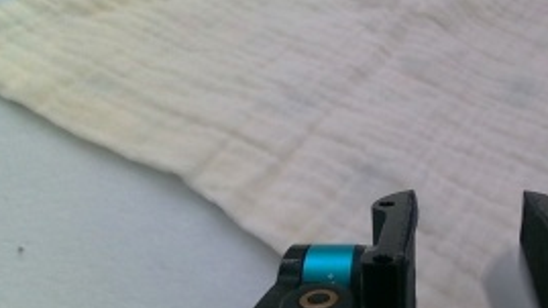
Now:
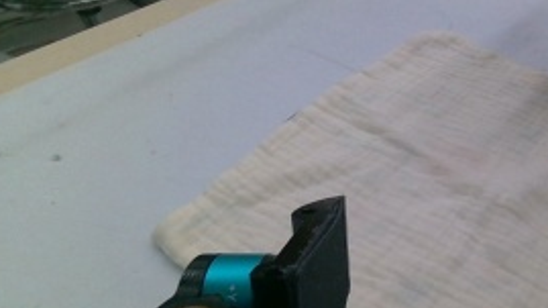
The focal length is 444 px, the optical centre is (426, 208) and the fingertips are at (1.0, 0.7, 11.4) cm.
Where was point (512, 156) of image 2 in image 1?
out of view
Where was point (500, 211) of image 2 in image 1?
[419, 20]
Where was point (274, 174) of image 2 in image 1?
out of view
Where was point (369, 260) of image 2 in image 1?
[243, 69]
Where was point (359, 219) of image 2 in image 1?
[238, 31]
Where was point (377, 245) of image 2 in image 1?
[257, 56]
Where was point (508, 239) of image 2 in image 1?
[428, 49]
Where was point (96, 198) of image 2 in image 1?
out of view
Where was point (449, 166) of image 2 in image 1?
out of view
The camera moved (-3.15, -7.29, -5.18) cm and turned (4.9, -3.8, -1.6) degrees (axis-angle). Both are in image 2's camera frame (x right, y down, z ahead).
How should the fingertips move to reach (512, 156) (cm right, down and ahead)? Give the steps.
Same point in image 1: out of view, so can't triangulate
Estimated depth ≈ 30.7 cm
Right of the camera = (x − centre x) × depth ÷ focal length = (512 − 426) × 30.7 ÷ 444 = 5.9 cm
Down from the camera = (y − centre y) × depth ÷ focal length = (156 − 208) × 30.7 ÷ 444 = -3.6 cm
From the fingertips = (right, down, depth) − fingertips = (5.9, -3.6, 30.7) − (1.0, 0.7, 11.4) = (4.9, -4.3, 19.3) cm
Would the fingertips close on that exact spot? no
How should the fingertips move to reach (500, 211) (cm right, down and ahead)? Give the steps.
Same point in image 1: (419, 20)
Lens distortion: small
Without the rotation = (419, 20) rotated by (-4.9, 3.8, 1.6) degrees = (453, 63)
Disparity in y = 63 − 211 = -148 px
Pixels from centre = 63 − 208 = -145 px
Depth = (focal length × move down − pixels from centre × move ahead) ÷ disparity = (444 × (-7.29) − (-145) × (-5.18)) ÷ (-148) = (-3236.76 − 751.1) ÷ (-148) = -3987.86 ÷ (-148) = 26.9 cm
Right of the camera = (x − centre x) × depth ÷ focal length = (500 − 426) × 26.9 ÷ 444 = 4.5 cm
Down from the camera = (y − centre y) × depth ÷ focal length = (211 − 208) × 26.9 ÷ 444 = 0.2 cm
From the fingertips = (right, down, depth) − fingertips = (4.5, 0.2, 26.9) − (1.0, 0.7, 11.4) = (3.5, -0.5, 15.5) cm
Would the fingertips close on that exact spot? no
